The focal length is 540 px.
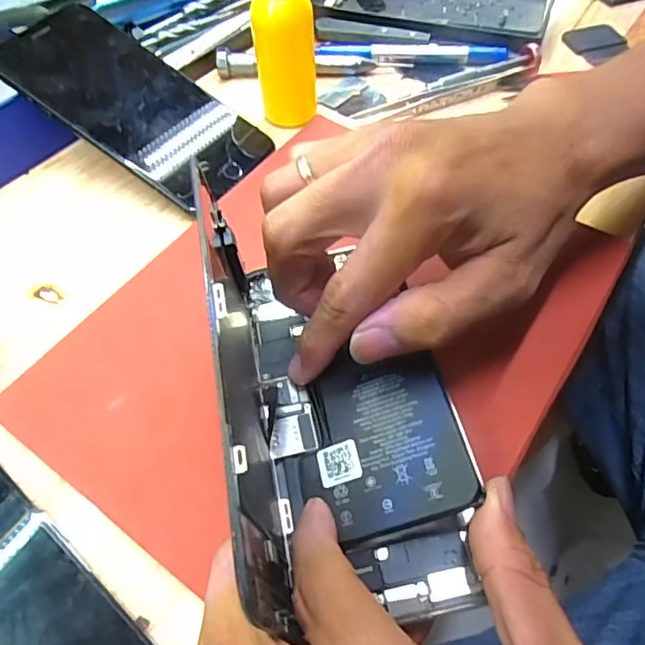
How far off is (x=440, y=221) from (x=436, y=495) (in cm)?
9.1

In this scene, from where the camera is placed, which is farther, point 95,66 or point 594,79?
point 95,66

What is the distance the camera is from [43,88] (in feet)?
0.98

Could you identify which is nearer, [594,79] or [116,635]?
[116,635]

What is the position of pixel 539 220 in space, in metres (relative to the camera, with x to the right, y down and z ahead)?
(0.076, -0.036, 0.193)

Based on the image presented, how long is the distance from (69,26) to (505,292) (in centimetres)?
29.7

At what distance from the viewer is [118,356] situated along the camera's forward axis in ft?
0.80

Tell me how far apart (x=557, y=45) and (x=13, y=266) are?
0.39 metres

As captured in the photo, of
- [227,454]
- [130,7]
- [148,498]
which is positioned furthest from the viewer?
[130,7]

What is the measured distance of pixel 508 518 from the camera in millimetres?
170

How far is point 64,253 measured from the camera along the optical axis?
11.49 inches

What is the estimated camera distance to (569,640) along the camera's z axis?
0.14 meters

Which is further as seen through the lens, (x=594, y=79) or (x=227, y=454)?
(x=594, y=79)

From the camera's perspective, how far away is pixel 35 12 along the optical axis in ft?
1.07

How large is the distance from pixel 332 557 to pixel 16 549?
0.12 meters

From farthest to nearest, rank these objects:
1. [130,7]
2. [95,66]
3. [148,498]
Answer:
[130,7] → [95,66] → [148,498]

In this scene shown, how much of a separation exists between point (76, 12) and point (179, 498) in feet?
0.96

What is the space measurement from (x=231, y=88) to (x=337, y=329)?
0.847 ft

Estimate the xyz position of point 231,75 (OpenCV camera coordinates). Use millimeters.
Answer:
(-64, -171, 380)

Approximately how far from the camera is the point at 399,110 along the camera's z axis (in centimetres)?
35.0

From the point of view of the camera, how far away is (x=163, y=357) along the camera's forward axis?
24.2 cm

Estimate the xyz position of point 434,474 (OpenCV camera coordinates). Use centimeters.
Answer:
(3.9, 5.3, 18.6)

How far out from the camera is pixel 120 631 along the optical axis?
0.17 m
